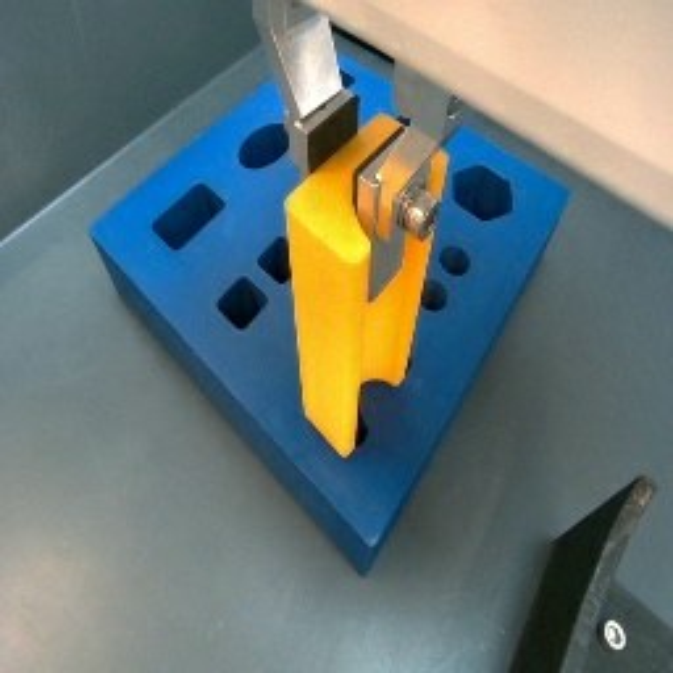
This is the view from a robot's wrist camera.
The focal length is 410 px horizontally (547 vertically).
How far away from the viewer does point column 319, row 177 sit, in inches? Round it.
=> approximately 5in
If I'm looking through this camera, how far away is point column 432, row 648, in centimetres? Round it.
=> approximately 20cm
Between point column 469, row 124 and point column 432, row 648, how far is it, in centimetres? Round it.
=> approximately 34cm
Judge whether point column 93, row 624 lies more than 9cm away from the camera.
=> yes
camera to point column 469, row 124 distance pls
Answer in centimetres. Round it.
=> approximately 39cm
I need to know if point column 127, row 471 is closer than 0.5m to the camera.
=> yes
